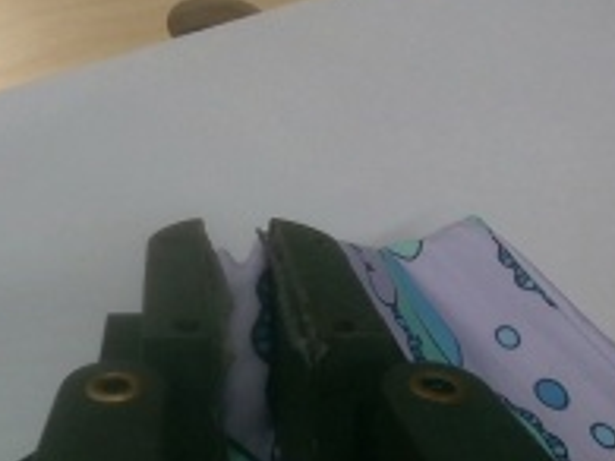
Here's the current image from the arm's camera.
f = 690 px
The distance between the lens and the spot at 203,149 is 8.8 inches.
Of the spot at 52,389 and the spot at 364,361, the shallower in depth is the spot at 364,361.
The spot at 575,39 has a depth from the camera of 12.8 inches.
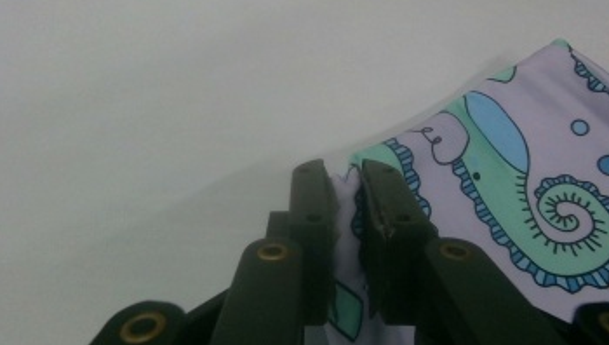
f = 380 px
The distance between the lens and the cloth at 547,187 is 4.4 inches.
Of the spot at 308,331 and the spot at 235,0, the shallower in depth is the spot at 308,331.
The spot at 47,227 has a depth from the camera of 4.0 inches.
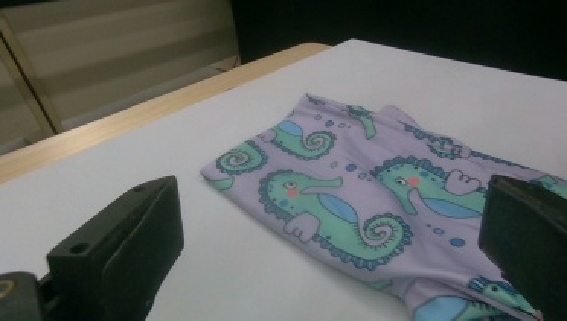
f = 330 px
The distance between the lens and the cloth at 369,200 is 8.9 inches.
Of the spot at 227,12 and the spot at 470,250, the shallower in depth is the spot at 470,250.
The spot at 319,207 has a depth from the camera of 9.0 inches.
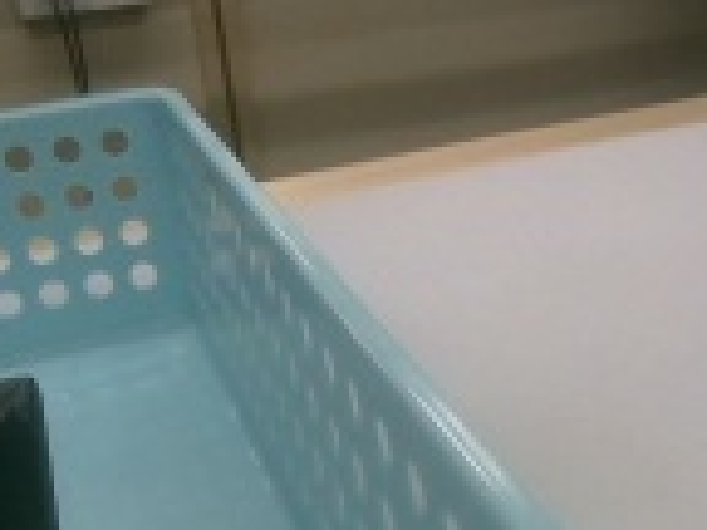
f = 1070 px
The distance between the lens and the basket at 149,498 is 11.2 inches.
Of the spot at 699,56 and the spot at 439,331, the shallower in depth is the spot at 439,331.
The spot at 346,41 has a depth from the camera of 63.9 inches.
